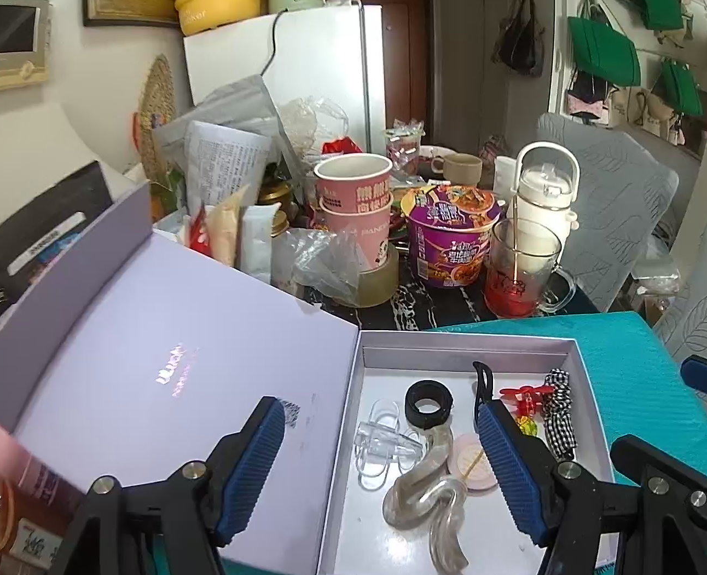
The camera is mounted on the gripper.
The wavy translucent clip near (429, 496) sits 207 mm from the camera.
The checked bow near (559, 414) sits 251 mm from the camera.
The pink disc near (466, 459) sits 244 mm from the camera.
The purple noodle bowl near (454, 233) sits 390 mm from the camera.
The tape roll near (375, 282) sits 428 mm from the camera.
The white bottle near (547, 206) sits 387 mm from the camera.
